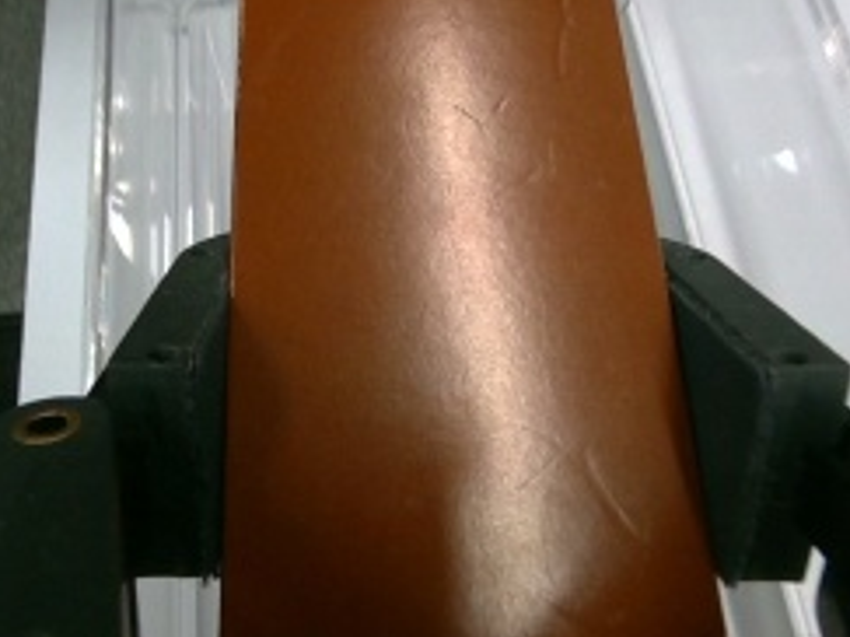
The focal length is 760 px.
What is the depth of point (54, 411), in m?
0.069
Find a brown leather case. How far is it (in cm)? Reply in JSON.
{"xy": [438, 225], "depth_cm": 8.9}
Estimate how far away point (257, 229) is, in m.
0.089
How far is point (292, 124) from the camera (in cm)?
9.3
